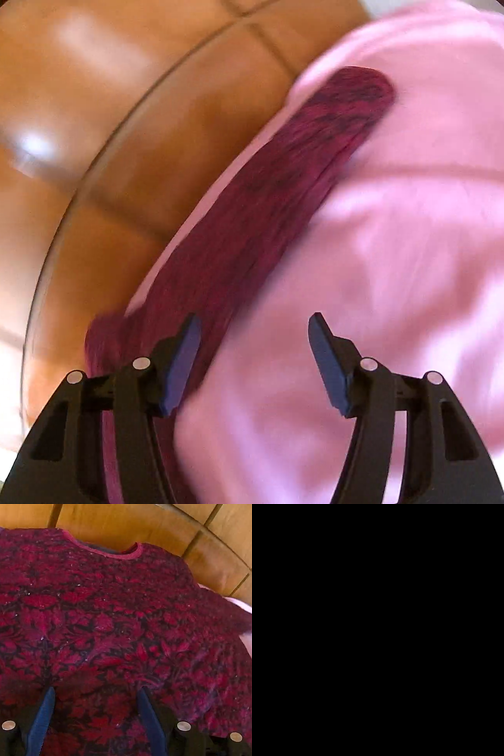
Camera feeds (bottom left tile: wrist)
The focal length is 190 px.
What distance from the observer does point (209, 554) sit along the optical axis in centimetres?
52.1

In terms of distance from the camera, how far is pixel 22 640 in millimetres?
123

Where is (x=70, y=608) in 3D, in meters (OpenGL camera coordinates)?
(-0.050, 0.020, -0.164)

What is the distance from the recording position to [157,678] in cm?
15.4

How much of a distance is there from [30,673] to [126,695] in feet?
0.228

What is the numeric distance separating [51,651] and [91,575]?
122mm

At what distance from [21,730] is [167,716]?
0.072 m

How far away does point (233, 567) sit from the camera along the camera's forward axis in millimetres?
593

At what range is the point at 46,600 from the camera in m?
0.159

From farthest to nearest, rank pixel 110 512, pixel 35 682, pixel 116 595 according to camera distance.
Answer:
pixel 110 512 > pixel 116 595 > pixel 35 682

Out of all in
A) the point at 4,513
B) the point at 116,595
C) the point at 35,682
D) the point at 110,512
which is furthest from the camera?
the point at 110,512

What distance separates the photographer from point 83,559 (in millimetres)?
237

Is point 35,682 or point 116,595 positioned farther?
point 116,595

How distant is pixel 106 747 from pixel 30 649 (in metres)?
0.086

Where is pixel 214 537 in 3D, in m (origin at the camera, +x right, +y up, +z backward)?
(0.277, 0.281, -0.470)

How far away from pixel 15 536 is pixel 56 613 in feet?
0.517

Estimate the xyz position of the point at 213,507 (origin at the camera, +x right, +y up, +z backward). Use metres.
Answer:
(0.255, 0.332, -0.387)

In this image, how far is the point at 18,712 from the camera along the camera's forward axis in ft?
0.296

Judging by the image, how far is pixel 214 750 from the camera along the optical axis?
0.066 meters

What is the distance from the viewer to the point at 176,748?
0.224ft

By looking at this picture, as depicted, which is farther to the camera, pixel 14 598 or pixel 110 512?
pixel 110 512

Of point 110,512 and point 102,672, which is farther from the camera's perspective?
point 110,512

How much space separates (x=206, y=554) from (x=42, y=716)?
0.602 m
